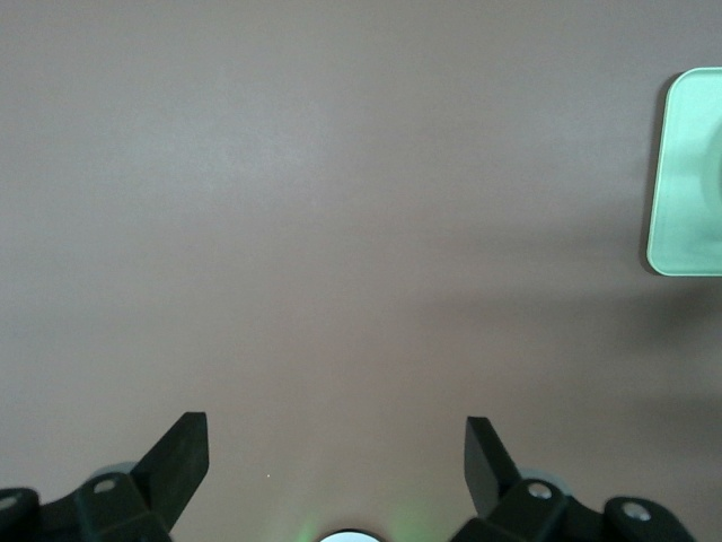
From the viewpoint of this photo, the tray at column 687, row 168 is 57cm away.
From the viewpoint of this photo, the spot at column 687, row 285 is 61cm away.
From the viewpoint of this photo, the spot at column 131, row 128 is 60cm away.
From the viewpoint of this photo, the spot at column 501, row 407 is 65cm away.
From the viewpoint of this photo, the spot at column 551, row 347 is 63cm away.
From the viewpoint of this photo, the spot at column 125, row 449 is 69cm away.
